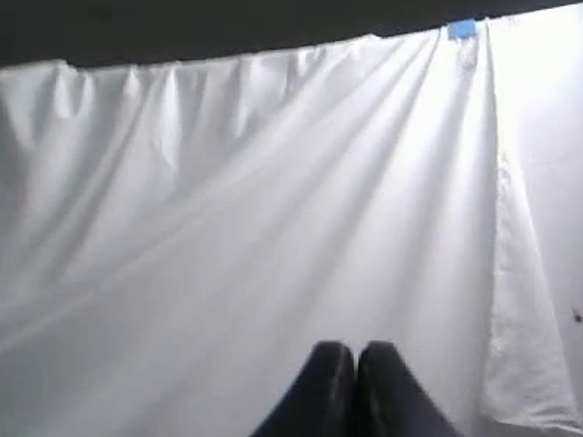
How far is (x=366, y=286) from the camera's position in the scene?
1270mm

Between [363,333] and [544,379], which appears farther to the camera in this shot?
[363,333]

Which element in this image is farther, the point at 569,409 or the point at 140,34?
the point at 140,34

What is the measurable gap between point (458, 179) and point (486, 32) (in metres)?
0.286

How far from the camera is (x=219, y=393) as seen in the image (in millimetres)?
1280

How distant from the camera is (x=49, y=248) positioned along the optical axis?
142.4cm

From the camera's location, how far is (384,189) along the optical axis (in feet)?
4.232

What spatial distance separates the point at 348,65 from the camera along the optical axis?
1446mm

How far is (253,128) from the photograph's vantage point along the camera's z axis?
142.0cm

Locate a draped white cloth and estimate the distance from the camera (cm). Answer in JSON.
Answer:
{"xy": [172, 274], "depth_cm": 134.6}

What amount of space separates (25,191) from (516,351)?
97.7 cm

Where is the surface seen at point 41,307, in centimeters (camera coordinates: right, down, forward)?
(-46.3, 16.6, 139.3)

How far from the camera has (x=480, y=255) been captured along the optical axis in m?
1.245

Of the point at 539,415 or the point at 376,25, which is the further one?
the point at 376,25

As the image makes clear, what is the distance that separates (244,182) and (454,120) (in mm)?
402

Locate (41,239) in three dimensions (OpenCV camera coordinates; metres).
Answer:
(-0.478, 0.041, 1.440)

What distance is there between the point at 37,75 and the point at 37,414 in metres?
0.687

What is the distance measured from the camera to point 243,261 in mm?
1321
